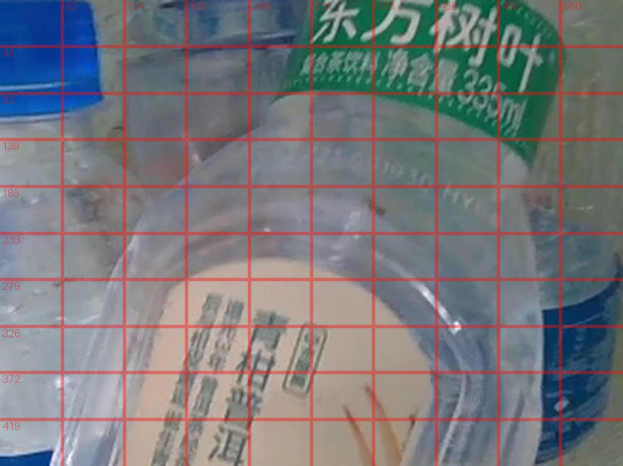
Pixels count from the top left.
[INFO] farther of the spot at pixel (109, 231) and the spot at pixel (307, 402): spot at pixel (109, 231)
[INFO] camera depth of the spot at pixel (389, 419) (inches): 3.2
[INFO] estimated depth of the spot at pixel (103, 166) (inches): 5.1
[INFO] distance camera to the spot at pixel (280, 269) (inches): 3.3
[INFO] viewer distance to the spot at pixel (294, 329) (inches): 3.2
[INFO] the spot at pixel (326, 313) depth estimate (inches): 3.2
